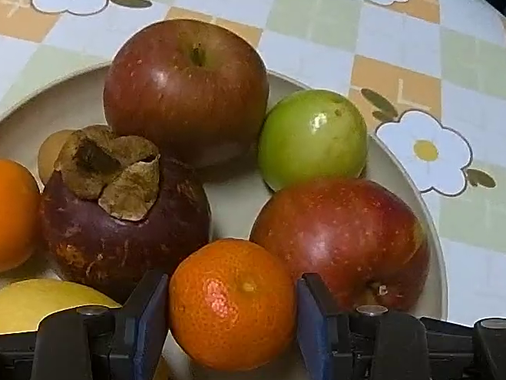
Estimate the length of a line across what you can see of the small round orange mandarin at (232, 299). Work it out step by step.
Real size: about 3.5 cm
Endpoints: (232, 238), (232, 371)
Apparent size = 371 - 238 = 133 px
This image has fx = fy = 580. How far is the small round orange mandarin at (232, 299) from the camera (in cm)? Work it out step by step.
Depth = focal length * real size / apparent size = 580 * 3.5 / 133 = 15.3 cm
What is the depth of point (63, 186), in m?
0.175
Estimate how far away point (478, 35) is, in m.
0.354
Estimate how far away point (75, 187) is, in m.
0.169
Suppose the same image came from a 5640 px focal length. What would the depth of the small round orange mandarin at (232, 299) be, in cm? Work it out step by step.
Depth = focal length * real size / apparent size = 5640 * 3.5 / 133 = 148.4 cm
